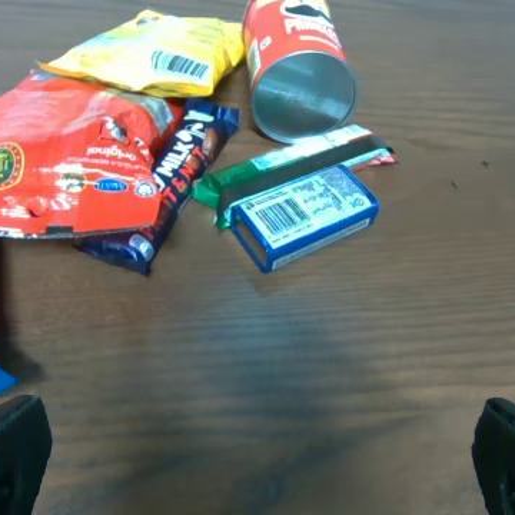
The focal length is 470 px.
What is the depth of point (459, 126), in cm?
35.3
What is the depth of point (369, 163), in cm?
30.9
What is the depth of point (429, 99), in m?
0.372
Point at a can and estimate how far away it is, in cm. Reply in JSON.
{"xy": [303, 79], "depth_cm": 28.3}
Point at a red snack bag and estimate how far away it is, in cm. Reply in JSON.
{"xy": [40, 173], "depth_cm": 21.5}
